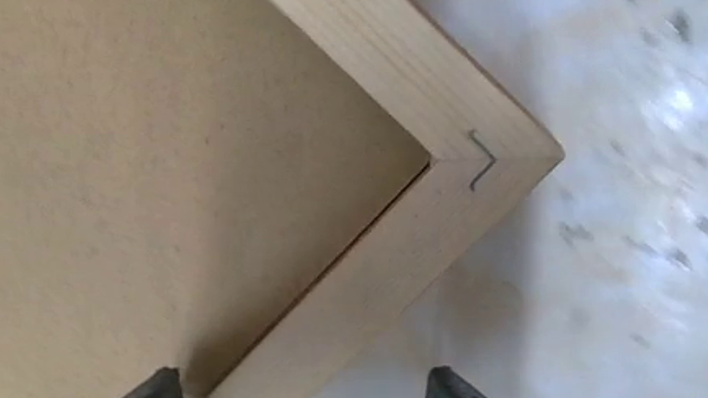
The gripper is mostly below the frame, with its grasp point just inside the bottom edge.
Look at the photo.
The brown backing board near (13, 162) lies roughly 82mm from the fingertips.
